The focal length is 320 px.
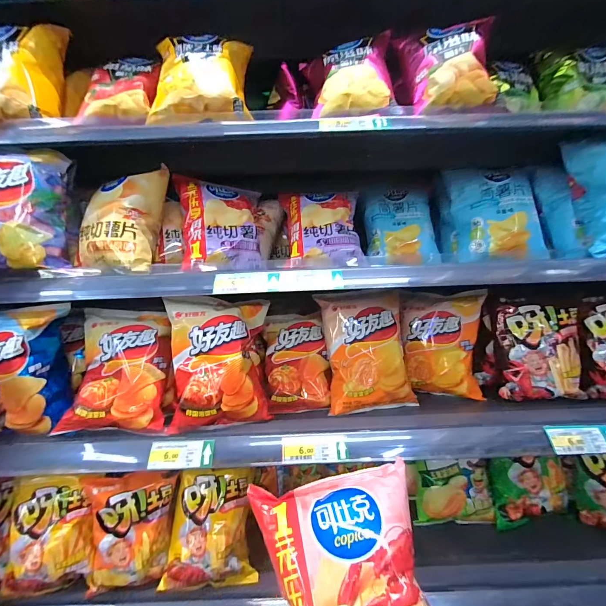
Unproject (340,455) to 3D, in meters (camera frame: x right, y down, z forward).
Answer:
(0.055, 0.224, 0.471)

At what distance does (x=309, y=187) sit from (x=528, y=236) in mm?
480

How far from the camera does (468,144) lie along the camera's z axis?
66.8 centimetres

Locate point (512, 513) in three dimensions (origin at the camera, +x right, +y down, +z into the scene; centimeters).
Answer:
(40.1, 40.3, 61.6)

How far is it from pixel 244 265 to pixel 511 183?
0.527 metres

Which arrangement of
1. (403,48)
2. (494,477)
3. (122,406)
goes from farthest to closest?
(494,477) > (403,48) > (122,406)

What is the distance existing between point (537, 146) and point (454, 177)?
15.2cm

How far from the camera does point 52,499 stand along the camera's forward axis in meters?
0.515

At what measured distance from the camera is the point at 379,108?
50.6cm

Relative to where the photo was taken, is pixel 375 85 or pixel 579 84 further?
pixel 579 84

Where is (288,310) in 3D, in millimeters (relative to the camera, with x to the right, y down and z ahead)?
(-42, 21, 900)

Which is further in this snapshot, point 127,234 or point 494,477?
point 494,477

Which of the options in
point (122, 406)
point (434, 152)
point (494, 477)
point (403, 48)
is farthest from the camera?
point (434, 152)

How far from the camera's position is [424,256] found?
0.647 metres

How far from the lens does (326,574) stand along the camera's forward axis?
0.247 meters

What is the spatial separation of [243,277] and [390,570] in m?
0.375

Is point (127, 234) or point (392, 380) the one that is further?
point (392, 380)

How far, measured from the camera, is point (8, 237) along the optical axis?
1.511 ft

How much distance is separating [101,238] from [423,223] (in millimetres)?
589

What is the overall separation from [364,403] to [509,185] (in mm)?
491

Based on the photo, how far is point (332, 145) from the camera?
2.463 feet

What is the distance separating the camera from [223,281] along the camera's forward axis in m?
0.473

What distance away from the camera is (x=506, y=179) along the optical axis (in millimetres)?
617
